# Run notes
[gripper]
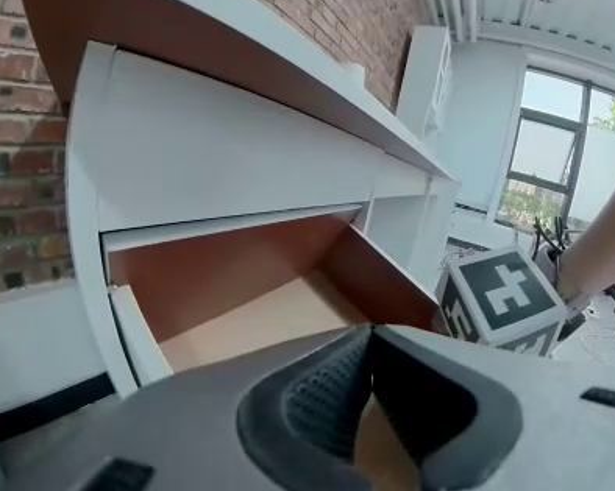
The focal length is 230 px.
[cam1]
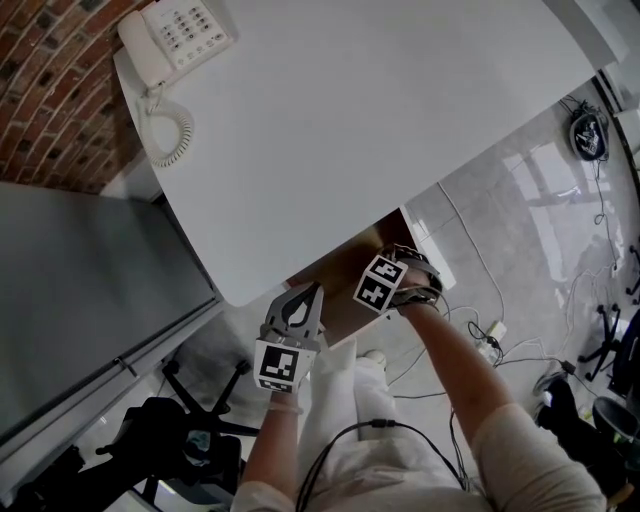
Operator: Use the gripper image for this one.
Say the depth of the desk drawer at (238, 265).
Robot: 21 cm
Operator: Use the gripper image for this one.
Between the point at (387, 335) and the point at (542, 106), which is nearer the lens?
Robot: the point at (387, 335)
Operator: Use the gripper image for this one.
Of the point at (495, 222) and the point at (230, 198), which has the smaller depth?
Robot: the point at (230, 198)
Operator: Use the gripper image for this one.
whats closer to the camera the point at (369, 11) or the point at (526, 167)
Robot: the point at (369, 11)
